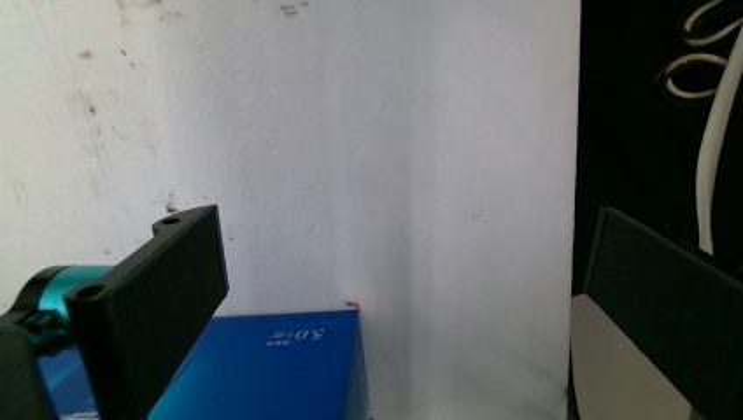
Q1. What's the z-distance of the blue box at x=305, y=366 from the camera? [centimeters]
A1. 21 cm

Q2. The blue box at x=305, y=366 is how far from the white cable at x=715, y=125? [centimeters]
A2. 36 cm

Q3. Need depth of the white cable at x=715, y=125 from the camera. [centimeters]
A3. 30 cm

